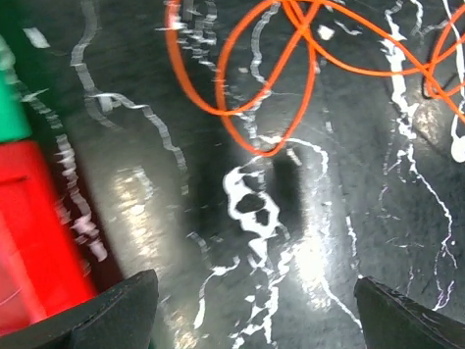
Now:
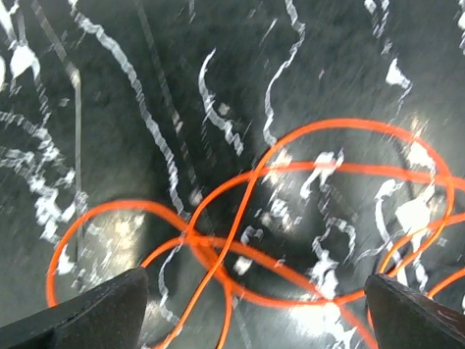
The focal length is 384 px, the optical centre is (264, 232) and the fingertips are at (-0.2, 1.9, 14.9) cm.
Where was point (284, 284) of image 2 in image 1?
[360, 53]
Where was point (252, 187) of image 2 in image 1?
out of view
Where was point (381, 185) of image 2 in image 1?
out of view
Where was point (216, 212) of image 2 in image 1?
out of view
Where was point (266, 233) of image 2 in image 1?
[348, 2]
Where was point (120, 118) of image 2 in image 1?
out of view
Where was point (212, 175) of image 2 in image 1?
out of view
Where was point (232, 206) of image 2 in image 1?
out of view
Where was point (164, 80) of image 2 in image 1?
out of view
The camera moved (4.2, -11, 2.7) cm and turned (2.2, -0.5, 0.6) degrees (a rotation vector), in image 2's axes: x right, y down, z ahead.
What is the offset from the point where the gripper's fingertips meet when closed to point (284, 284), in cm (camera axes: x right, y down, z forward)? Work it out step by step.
Same point in image 1: (360, 53)
Lens distortion: small
Corrected for the turn = (360, 53) rotated by (-2.2, 0.5, -0.6) degrees = (360, 69)
Disparity in y = 69 - 284 = -215 px
Pixels from centre = 69 - 232 = -163 px
Depth = (focal length * move down - pixels from centre * move ahead) / disparity = (384 * (-11) - (-163) * 2.7) / (-215) = (-4224 - (-440.1)) / (-215) = -3783.9 / (-215) = 17.6 cm
Right of the camera = (x - centre x) * depth / focal length = (284 - 264) * 17.6 / 384 = 0.9 cm
Down from the camera = (y - centre y) * depth / focal length = (284 - 232) * 17.6 / 384 = 2.4 cm
From the fingertips = (right, down, depth) - fingertips = (0.9, 2.4, 17.6) - (-0.2, 1.9, 14.9) = (1.1, 0.5, 2.7) cm
Between the fingers? no
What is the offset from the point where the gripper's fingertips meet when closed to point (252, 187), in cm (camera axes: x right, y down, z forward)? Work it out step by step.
Same point in image 1: out of view, so can't triangulate
Depth: about 16.2 cm
Right of the camera = (x - centre x) * depth / focal length = (252 - 264) * 16.2 / 384 = -0.5 cm
Down from the camera = (y - centre y) * depth / focal length = (187 - 232) * 16.2 / 384 = -1.9 cm
From the fingertips = (right, down, depth) - fingertips = (-0.5, -1.9, 16.2) - (-0.2, 1.9, 14.9) = (-0.3, -3.8, 1.3) cm
Between the fingers? no
